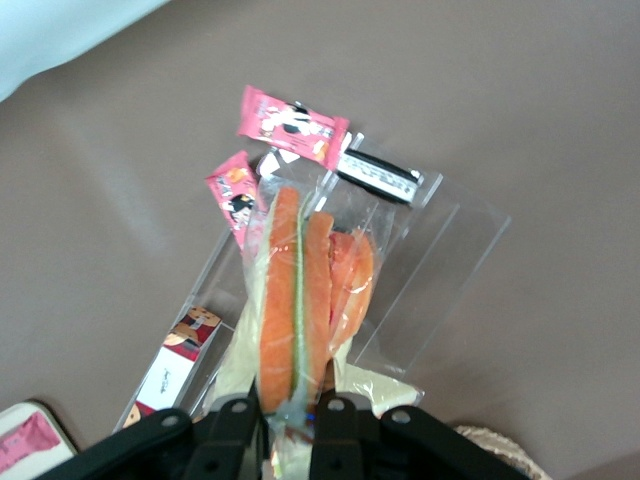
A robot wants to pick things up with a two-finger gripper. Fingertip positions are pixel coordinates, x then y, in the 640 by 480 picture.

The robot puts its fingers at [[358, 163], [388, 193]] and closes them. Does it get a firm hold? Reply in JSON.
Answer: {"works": false, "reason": "too_narrow"}

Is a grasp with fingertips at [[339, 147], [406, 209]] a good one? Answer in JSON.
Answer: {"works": true}

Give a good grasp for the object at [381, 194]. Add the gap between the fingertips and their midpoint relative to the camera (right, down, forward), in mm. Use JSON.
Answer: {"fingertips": [[362, 201], [385, 150]], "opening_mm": 53, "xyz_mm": [48, -62, 373]}

